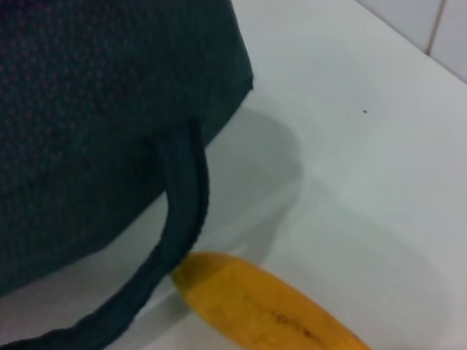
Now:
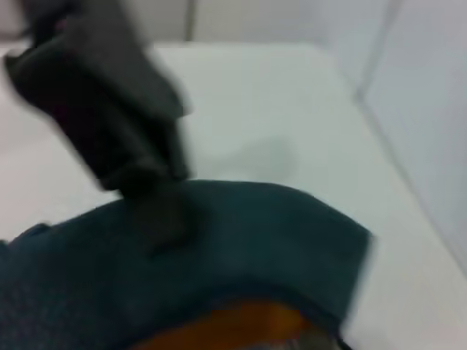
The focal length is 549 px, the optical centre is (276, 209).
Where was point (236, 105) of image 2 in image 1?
out of view
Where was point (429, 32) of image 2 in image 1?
out of view
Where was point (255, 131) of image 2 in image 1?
out of view
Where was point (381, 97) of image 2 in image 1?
out of view
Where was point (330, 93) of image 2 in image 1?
out of view
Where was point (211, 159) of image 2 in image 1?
out of view
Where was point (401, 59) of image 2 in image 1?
out of view
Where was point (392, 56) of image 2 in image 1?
out of view
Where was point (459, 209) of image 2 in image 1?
out of view
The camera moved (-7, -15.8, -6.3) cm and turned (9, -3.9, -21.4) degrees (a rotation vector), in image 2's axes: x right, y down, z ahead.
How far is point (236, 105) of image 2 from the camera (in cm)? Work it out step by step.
In image 1: out of view, so can't triangulate
Depth by eye ≈ 59.2 cm
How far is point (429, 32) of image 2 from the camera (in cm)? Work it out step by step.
In image 1: out of view, so can't triangulate
Depth by eye ≈ 44.7 cm
